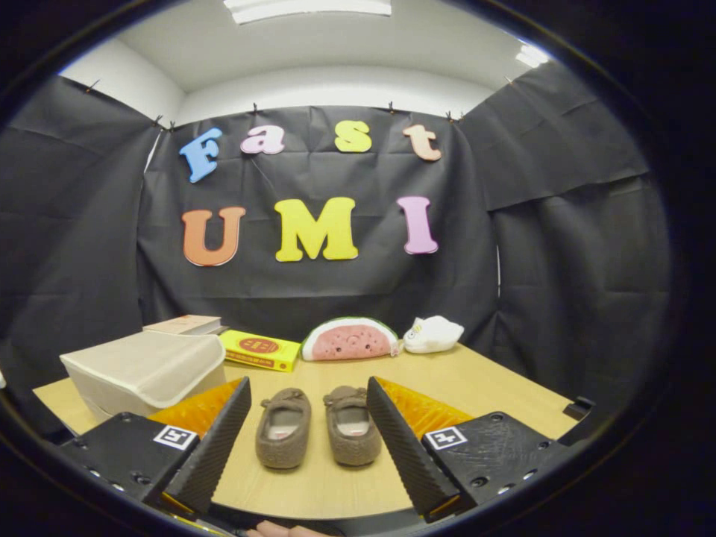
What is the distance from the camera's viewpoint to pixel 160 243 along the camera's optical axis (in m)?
0.903

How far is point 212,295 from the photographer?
3.105 feet

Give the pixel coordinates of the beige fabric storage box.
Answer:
(145,371)

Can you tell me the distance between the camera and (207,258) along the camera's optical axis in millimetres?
966

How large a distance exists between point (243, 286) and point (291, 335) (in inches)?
13.06

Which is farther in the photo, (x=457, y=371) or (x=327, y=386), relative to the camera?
(x=457, y=371)

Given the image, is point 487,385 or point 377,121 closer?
point 487,385

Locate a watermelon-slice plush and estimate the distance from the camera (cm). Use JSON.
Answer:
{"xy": [350, 340], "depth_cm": 69.3}

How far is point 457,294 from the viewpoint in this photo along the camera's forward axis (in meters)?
1.094

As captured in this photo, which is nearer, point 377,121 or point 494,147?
point 494,147

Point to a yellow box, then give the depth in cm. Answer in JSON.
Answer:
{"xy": [259, 349], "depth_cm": 62.7}

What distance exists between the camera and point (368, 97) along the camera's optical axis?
119.9 centimetres

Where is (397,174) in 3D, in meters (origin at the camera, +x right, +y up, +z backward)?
(0.216, 0.538, -1.114)

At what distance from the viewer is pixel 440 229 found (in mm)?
1104

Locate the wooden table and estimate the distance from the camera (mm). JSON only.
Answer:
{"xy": [475, 388], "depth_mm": 452}

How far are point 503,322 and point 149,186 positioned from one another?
2095 millimetres

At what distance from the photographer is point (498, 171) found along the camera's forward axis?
3.240ft

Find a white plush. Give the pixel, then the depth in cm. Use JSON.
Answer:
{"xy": [432, 334], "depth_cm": 71.1}

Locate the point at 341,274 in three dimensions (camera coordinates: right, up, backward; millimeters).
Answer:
(-72, -31, -1040)

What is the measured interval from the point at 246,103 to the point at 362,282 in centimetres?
157.5

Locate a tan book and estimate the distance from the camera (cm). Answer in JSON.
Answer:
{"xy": [184, 324], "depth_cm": 61.7}

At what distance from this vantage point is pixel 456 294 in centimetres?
109.4

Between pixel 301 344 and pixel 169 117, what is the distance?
6.631ft
